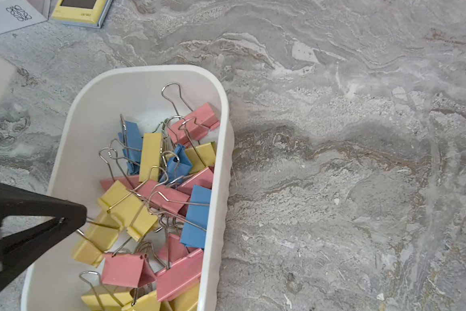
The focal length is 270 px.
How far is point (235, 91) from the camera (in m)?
0.311
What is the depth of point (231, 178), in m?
0.288
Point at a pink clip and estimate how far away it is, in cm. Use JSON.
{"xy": [122, 272], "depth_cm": 25.3}
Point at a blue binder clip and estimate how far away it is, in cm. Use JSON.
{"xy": [197, 216], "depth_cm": 24.5}
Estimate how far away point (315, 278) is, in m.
0.250
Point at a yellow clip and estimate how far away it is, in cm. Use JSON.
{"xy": [183, 303], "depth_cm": 24.9}
